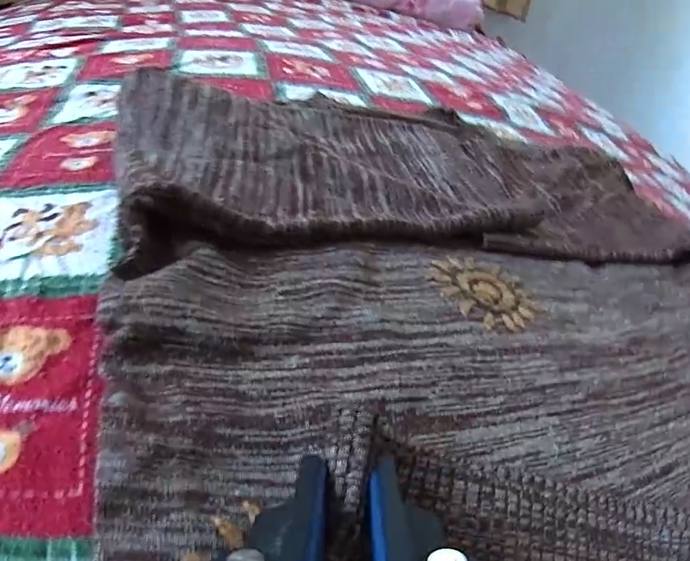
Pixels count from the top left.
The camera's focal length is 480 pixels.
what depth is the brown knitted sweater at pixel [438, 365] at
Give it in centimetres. 16.6 centimetres
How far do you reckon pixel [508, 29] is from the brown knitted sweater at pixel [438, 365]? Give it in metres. 2.078 metres
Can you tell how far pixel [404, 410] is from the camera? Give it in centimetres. 14.6 centimetres
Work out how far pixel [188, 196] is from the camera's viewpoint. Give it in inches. 7.0 inches
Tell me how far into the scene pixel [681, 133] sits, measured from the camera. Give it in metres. 1.477 metres
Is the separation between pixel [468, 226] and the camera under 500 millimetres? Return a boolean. true
